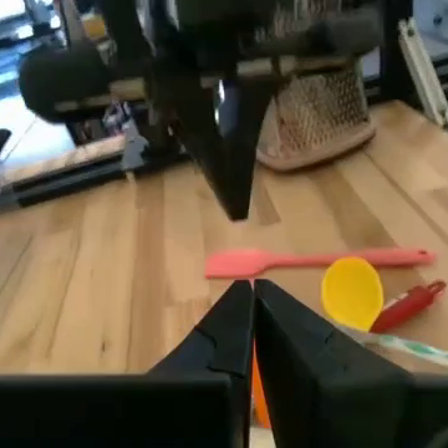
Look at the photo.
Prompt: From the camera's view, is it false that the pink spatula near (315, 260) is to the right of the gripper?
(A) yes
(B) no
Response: B

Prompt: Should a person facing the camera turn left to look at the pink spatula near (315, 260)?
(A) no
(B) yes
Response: B

